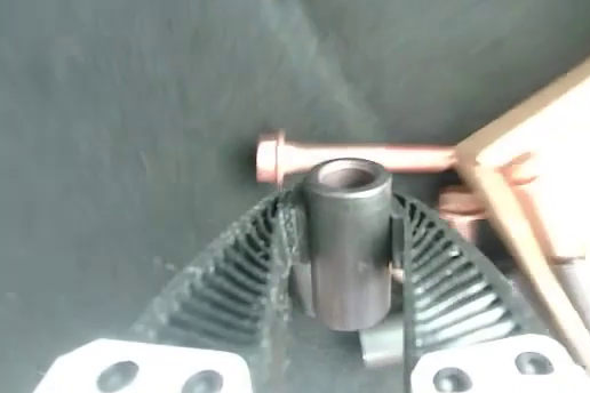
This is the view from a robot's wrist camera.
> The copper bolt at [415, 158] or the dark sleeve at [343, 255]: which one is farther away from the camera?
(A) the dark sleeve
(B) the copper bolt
(B) the copper bolt
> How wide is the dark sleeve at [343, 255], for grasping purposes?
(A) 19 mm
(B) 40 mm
(A) 19 mm
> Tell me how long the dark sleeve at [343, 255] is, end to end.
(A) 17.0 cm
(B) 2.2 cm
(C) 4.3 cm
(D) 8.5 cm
(C) 4.3 cm
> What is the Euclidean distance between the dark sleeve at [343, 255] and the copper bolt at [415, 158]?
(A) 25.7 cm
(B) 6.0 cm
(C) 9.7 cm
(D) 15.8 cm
(C) 9.7 cm
